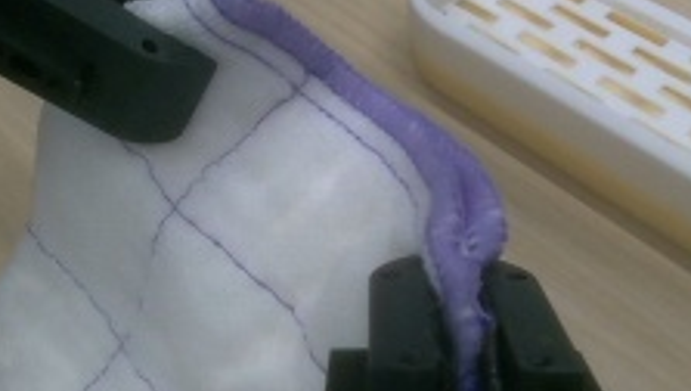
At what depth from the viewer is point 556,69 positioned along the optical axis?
0.696ft

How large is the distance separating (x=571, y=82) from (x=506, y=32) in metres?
0.029

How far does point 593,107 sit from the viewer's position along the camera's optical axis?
18.4 cm

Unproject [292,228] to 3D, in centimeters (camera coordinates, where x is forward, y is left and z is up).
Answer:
(11.7, 0.9, -0.6)

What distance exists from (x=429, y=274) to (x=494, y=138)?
0.128 meters

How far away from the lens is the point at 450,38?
20.8 centimetres

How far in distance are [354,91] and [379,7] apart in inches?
6.04

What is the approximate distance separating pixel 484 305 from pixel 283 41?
55mm

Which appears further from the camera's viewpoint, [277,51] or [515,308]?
[277,51]

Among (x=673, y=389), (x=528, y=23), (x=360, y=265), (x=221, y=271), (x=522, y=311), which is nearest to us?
(x=522, y=311)

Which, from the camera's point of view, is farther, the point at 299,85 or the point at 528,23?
the point at 528,23

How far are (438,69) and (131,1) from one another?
116 mm

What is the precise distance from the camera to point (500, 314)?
3.35 inches

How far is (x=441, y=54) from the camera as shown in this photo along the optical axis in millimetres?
215

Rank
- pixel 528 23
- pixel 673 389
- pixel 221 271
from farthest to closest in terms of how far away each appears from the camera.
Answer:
1. pixel 528 23
2. pixel 673 389
3. pixel 221 271

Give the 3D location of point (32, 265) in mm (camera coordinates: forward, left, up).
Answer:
(183, 84, -19)

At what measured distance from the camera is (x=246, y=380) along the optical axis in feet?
0.429

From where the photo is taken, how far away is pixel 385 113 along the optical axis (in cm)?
10.9

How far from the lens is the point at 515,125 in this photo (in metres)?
0.207

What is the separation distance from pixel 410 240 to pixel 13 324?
0.129 m

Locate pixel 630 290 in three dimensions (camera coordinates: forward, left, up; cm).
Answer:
(17.8, -7.8, -2.6)

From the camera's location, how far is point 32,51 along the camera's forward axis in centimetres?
11.7
